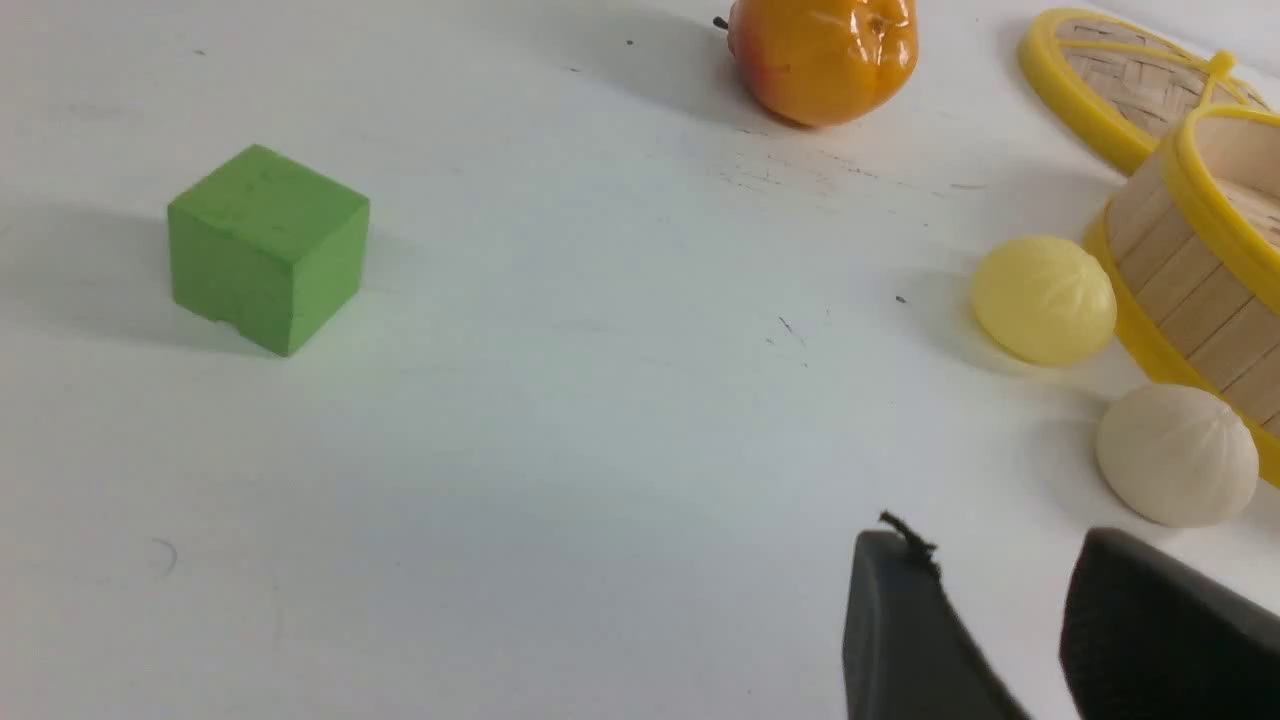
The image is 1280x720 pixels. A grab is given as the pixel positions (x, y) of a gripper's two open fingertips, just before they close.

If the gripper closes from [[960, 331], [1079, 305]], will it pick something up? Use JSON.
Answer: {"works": true}

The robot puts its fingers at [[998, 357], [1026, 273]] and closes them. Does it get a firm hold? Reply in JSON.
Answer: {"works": true}

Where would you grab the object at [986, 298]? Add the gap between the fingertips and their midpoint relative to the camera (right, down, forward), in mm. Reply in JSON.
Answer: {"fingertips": [[964, 258], [1084, 387]], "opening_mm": 71, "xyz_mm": [148, -20, 356]}

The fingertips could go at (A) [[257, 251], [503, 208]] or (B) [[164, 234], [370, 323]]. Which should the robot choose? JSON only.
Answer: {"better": "B", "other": "finger_hits_object"}

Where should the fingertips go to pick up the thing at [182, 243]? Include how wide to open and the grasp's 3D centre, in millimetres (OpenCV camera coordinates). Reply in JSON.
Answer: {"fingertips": [[152, 227], [384, 329]], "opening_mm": 68, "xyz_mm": [-103, -25, 248]}

